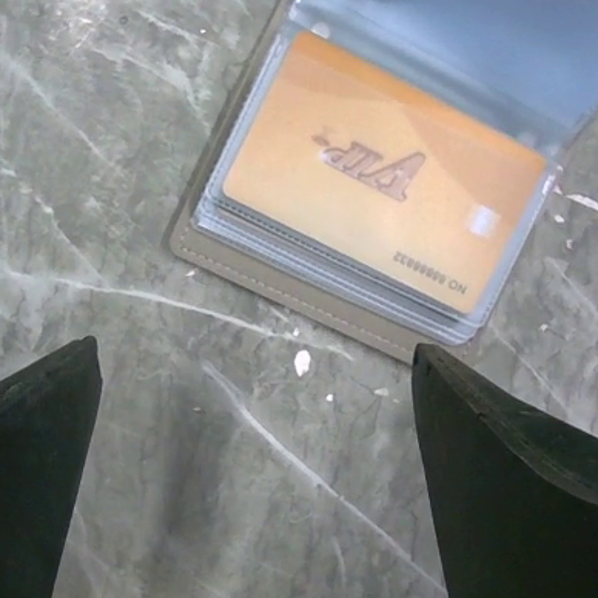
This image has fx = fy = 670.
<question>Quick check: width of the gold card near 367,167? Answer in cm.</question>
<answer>It measures about 5.4 centimetres.</answer>
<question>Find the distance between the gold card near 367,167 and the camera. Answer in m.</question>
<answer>The depth is 0.202 metres.</answer>
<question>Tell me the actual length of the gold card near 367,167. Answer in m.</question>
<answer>I'd guess 0.087 metres.</answer>
